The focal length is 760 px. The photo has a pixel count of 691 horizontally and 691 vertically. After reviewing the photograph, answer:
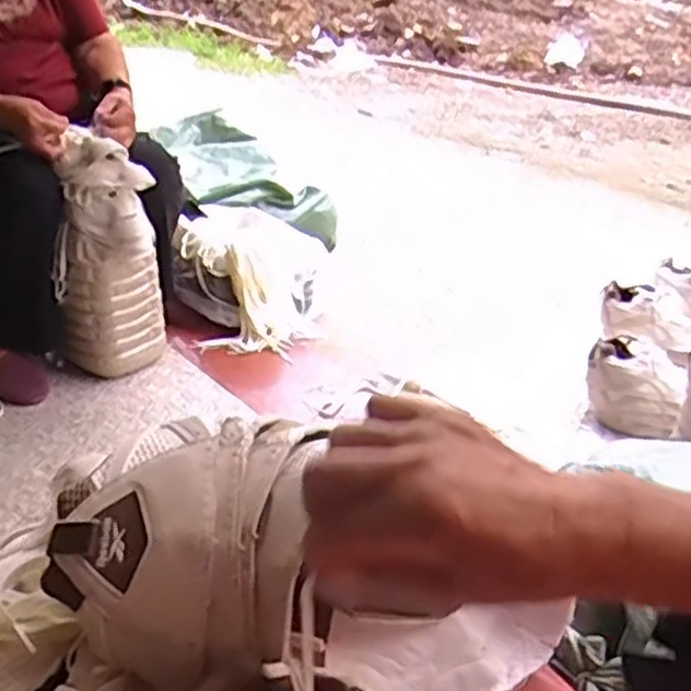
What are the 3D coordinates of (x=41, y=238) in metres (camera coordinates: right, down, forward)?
(-0.575, -0.201, 1.456)

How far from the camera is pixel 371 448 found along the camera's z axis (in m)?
0.320

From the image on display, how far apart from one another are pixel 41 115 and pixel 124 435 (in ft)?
1.885

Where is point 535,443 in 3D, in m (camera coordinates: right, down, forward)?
(0.377, 0.195, 1.493)

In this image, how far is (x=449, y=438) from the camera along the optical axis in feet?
1.038

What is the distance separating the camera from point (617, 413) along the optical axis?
1.518 metres

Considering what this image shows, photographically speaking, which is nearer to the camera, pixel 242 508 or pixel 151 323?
pixel 242 508

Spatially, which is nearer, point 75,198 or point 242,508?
point 242,508

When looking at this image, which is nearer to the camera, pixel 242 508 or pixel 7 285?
pixel 242 508

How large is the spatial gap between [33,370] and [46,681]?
1.218 meters

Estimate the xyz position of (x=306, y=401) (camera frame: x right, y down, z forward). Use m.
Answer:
(-0.076, 0.111, 1.487)

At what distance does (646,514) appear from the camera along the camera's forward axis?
0.311 m

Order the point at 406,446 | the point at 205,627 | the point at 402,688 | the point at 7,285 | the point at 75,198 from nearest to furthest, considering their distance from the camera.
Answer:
the point at 406,446, the point at 205,627, the point at 402,688, the point at 75,198, the point at 7,285

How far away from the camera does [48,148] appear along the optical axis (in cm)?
134.7

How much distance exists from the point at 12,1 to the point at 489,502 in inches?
60.66

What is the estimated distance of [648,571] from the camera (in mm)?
301

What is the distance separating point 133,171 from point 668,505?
4.145 ft

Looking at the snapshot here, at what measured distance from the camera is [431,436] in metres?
0.319

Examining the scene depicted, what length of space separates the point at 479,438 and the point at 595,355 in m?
1.255

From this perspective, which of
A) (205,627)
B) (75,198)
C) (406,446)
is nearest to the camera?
(406,446)

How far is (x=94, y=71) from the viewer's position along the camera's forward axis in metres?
1.536

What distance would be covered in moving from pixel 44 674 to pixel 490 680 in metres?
0.243

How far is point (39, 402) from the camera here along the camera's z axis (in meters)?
1.456
